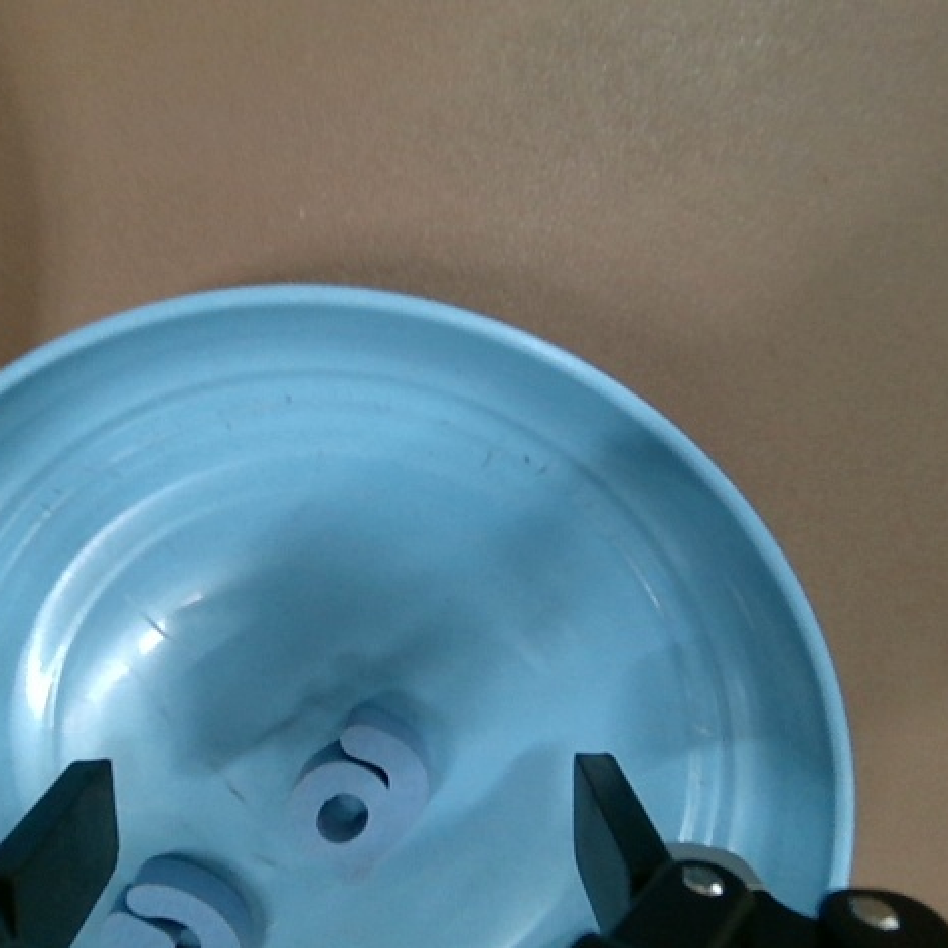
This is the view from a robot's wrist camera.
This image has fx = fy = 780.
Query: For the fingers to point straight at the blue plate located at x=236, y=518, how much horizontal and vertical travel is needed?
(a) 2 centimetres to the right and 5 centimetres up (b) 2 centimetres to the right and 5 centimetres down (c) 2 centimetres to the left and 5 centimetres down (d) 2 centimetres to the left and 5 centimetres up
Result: d
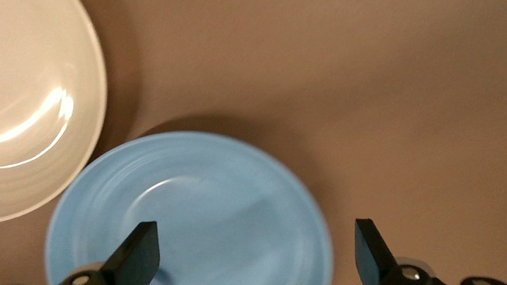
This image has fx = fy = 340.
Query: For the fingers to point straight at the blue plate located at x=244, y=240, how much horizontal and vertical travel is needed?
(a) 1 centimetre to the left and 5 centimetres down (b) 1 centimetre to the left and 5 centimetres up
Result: a
